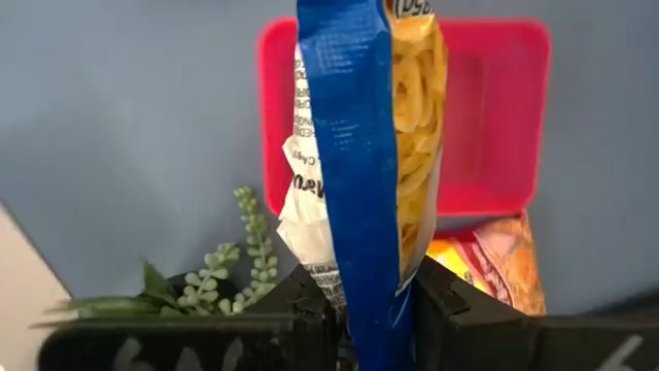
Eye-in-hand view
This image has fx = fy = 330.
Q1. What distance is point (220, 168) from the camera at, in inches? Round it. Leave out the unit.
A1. 11

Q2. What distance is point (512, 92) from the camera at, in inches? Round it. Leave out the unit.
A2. 9

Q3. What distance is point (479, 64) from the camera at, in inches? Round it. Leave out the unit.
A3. 10

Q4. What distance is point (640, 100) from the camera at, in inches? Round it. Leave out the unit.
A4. 11

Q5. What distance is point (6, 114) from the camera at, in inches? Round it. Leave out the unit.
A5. 10

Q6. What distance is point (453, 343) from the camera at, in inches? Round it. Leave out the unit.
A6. 2

